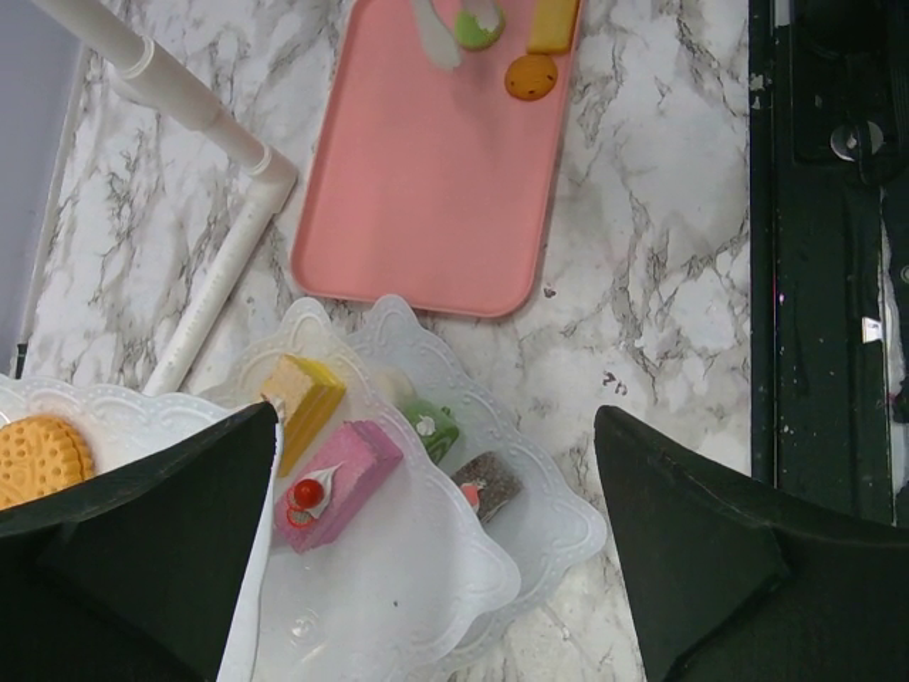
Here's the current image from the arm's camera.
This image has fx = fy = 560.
Input: gripper pushed 15 cm where it points... still short of the pink rectangular tray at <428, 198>? (Y/N)
Output: Y
Input: Please say whether the pink rectangular tray lies to the right of the robot's hand. (Y/N)
Output: N
Input: Which direction, left or right, aligns the end effector with the orange biscuit at <46, 458>?
Output: left
